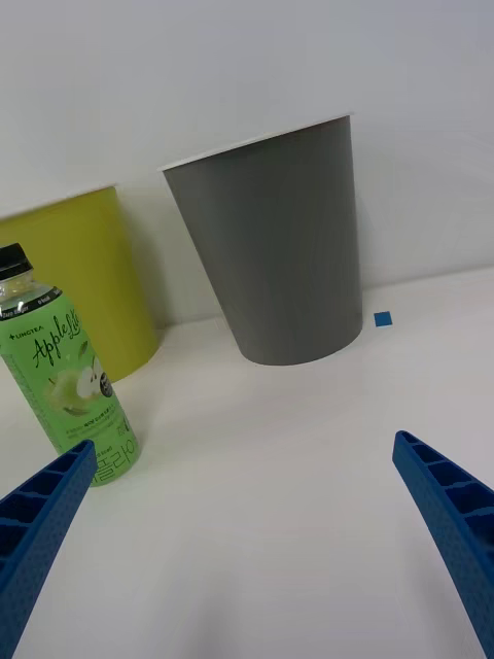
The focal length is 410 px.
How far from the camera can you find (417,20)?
0.43 m

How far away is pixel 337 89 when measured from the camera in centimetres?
47.5

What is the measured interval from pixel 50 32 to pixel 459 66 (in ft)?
1.59

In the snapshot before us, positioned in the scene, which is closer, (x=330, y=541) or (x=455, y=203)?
(x=330, y=541)

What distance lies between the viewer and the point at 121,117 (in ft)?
1.72

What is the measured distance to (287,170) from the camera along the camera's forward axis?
0.35 meters

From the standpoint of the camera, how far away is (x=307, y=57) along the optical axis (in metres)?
0.47

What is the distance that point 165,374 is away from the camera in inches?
20.00

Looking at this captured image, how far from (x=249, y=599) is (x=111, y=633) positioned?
3.22 inches

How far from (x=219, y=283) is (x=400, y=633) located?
33.0 cm

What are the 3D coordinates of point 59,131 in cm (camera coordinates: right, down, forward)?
(-25.4, -27.1, 54.4)

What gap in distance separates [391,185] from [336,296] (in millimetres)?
201

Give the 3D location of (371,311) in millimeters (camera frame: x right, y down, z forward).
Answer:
(159, -24, 513)

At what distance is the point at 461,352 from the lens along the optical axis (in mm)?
384

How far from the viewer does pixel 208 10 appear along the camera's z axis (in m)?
0.46

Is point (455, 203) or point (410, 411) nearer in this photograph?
point (410, 411)

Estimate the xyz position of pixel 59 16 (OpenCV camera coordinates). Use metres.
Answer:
(-0.225, -0.379, 0.483)

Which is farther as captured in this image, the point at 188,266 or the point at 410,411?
the point at 188,266

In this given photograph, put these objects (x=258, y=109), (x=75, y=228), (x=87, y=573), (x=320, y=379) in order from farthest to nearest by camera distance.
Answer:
(x=258, y=109), (x=75, y=228), (x=320, y=379), (x=87, y=573)

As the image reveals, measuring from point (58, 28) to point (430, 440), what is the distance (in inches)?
24.06

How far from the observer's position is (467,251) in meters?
0.54

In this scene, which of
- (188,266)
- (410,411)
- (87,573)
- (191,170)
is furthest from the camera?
(188,266)

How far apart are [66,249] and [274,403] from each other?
28.5 centimetres
